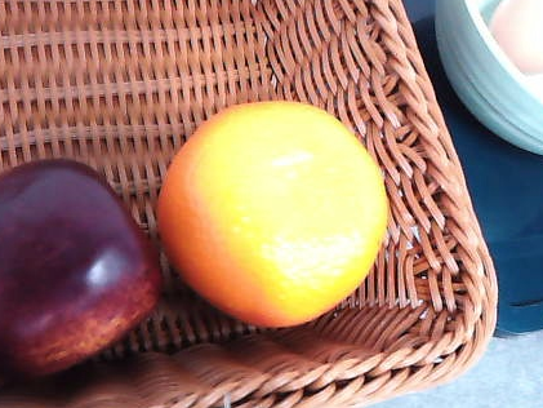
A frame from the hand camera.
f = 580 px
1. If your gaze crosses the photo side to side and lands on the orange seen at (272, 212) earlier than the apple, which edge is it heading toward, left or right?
left
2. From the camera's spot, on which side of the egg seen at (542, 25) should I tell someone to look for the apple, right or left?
left
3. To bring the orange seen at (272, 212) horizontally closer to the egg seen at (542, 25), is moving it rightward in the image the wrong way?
no
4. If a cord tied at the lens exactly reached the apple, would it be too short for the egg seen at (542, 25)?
yes
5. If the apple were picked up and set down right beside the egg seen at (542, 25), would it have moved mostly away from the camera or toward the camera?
away from the camera
